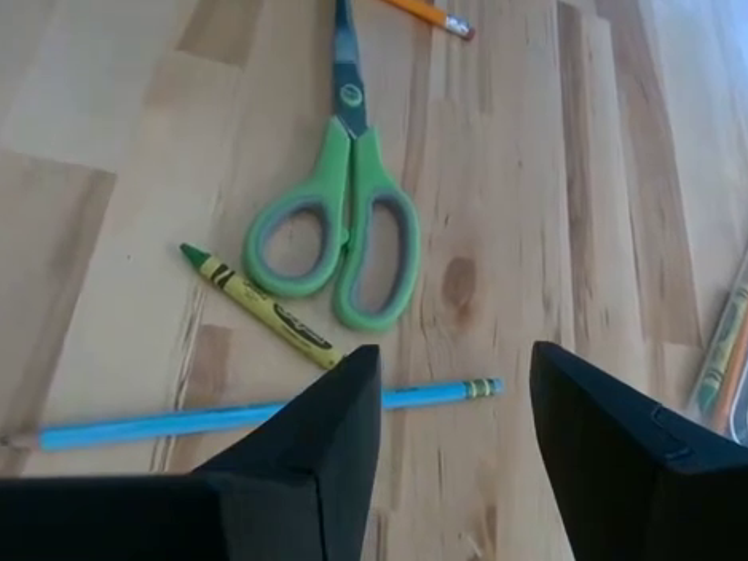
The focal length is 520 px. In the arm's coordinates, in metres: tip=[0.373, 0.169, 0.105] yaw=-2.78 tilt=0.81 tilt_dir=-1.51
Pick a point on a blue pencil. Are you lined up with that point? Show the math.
Blue pencil: pixel (204, 421)
Going straight down, the gripper lands at: (349, 424)
Offset right in the image ≈ -0.054 m
Offset up in the image ≈ -0.002 m
Image right, in the arm's axes = (cos(yaw), sin(yaw)) = (cos(-2.78), sin(-2.78)) = (-0.935, -0.354)
Image up, in the arm's axes = (-sin(yaw), cos(yaw)) = (0.354, -0.935)
Move = offset right × image right + offset up × image up = -0.054 × (-0.935, -0.354) + (-0.002) × (0.354, -0.935) = (0.050, 0.021) m
Target = tip + move = (0.373, 0.169) + (0.050, 0.021) = (0.423, 0.190) m
Length of the move = √(0.050² + 0.021²) = 0.054 m
Lined up (within 0.02 m)? 0.054 ≥ 0.02, so no
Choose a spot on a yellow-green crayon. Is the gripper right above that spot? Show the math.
Yellow-green crayon: pixel (259, 306)
Going straight down, the gripper lands at: (349, 424)
Offset right in the image ≈ -0.040 m
Offset up in the image ≈ 0.042 m
Image right, in the arm's axes = (cos(yaw), sin(yaw)) = (cos(-2.78), sin(-2.78)) = (-0.935, -0.354)
Image up, in the arm's axes = (-sin(yaw), cos(yaw)) = (0.354, -0.935)
Move = offset right × image right + offset up × image up = -0.040 × (-0.935, -0.354) + 0.042 × (0.354, -0.935) = (0.052, -0.025) m
Target = tip + move = (0.373, 0.169) + (0.052, -0.025) = (0.425, 0.144) m
Length of the move = √(0.052² + (-0.025)²) = 0.058 m
Lined up (within 0.02 m)? 0.058 ≥ 0.02, so no
